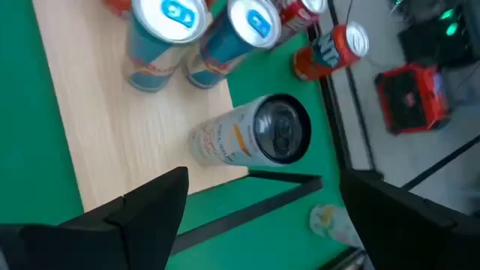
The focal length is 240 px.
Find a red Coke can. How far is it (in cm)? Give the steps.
Pixel: (340, 47)
Opposite edges: (320, 36), (340, 68)
Apparent size = √((340 - 320)² + (68 - 36)²) = 38 px
Actual size ≈ 6.0 cm
Depth = focal length · actual size / apparent size = 240 · 6.0 / 38 = 37.9 cm
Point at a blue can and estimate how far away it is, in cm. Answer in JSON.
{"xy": [244, 29], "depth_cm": 20.3}
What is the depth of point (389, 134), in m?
2.18
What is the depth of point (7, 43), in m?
0.26
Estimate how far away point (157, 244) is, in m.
0.08
